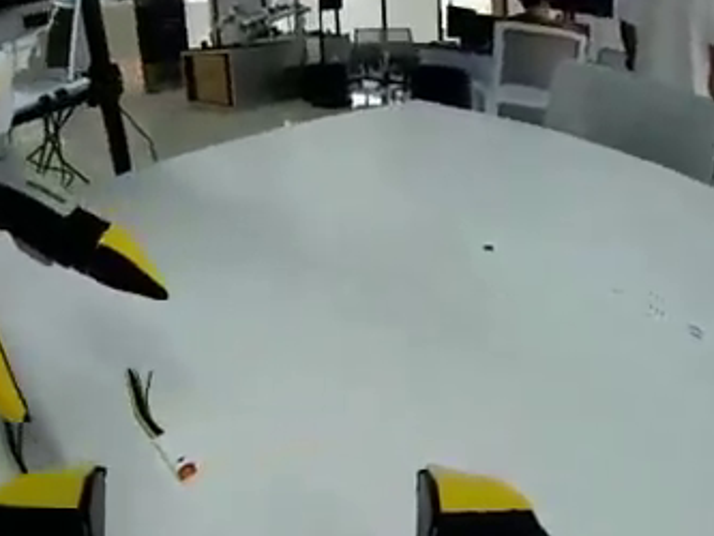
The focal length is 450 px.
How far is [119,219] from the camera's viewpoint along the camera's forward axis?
46.2cm

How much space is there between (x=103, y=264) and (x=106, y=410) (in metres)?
0.092

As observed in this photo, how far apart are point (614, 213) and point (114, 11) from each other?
20.920ft

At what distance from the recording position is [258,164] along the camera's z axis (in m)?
0.622

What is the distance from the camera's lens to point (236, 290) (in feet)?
1.129

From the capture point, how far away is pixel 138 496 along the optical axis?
18.2 cm

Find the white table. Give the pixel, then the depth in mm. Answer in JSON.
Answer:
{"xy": [513, 311], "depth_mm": 332}

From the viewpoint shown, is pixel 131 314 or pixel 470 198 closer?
pixel 131 314

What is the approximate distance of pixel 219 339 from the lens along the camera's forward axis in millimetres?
293

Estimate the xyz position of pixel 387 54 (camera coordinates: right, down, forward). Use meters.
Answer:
(0.463, -2.502, 4.978)

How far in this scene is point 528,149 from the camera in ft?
2.430

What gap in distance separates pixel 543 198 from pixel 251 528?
501 mm

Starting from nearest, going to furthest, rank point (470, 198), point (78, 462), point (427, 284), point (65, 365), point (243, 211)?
point (78, 462)
point (65, 365)
point (427, 284)
point (243, 211)
point (470, 198)

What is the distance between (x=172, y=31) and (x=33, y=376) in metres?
6.382

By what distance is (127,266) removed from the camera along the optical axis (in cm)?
20.9

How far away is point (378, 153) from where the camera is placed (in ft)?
2.199

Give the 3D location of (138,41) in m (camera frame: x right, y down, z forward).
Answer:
(-2.752, -3.100, 5.017)

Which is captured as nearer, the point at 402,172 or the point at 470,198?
the point at 470,198
